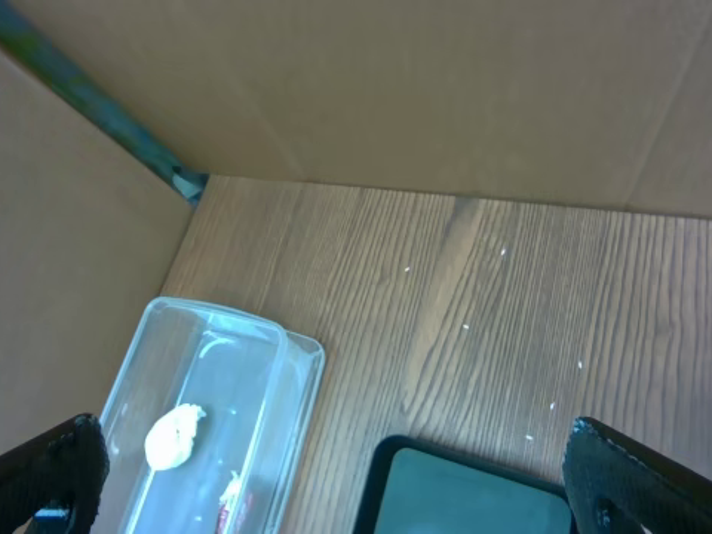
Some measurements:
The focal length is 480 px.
How much farther the spot at pixel column 404, row 165 is than the spot at pixel column 387, row 512 from the camera: 84 millimeters.
The z-distance from the camera to the spot at pixel column 183, row 496 is 542 millimeters.
From where the picture was taken, the spot at pixel column 540, row 200 is about 546 millimeters away.
The z-distance from the camera to the spot at pixel column 68, row 393 is 564 millimeters.
The estimated depth of the spot at pixel column 512, row 183 from the camera is 529 millimeters.
The camera is separated from the spot at pixel column 85, row 378 by 584 millimeters.
